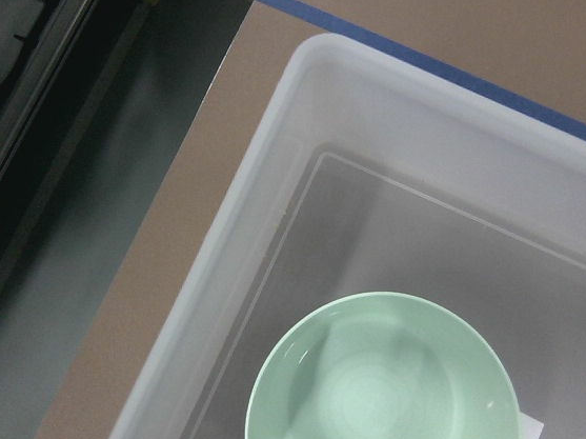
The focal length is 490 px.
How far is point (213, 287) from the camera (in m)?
0.194
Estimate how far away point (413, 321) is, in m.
0.248
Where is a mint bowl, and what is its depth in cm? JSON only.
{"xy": [385, 380], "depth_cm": 25.6}
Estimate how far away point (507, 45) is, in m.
0.285
